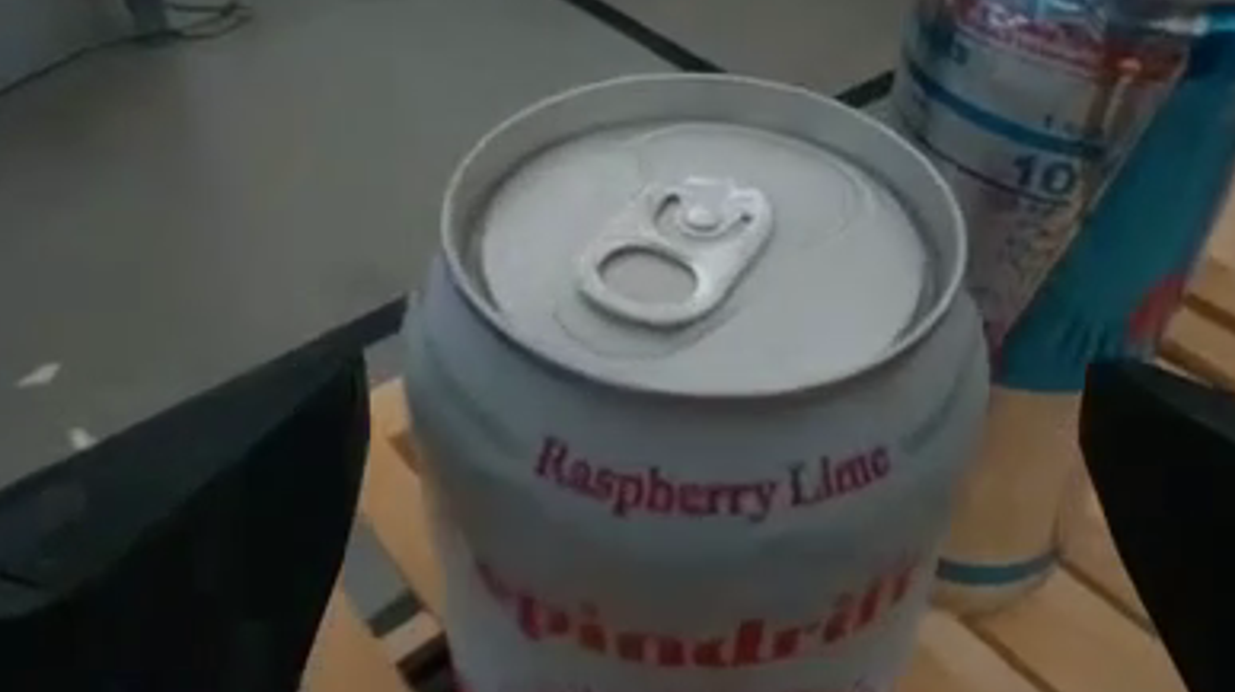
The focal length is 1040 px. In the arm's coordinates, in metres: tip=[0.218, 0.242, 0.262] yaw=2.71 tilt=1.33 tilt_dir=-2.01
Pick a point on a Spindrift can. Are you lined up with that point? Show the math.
Spindrift can: at (697, 365)
Going straight down, the gripper lands at: (752, 412)
Error right in the image ≈ -0.007 m
Error up in the image ≈ -0.011 m (as if seen from straight overhead; perspective puts the point's pixel above the landing spot)
Image right, in the arm's axes = (cos(yaw), sin(yaw)) = (cos(2.71), sin(2.71)) = (-0.908, 0.418)
Image up, in the arm's axes = (-sin(yaw), cos(yaw)) = (-0.418, -0.908)
Move = error right × image right + error up × image up = -0.007 × (-0.908, 0.418) + (-0.011) × (-0.418, -0.908) = (0.011, 0.007) m
Target = tip + move = (0.218, 0.242) + (0.011, 0.007) = (0.229, 0.249) m
Length of the move = √(0.011² + 0.007²) = 0.013 m
Lined up (within 0.02 m)? 0.013 < 0.02, so yes
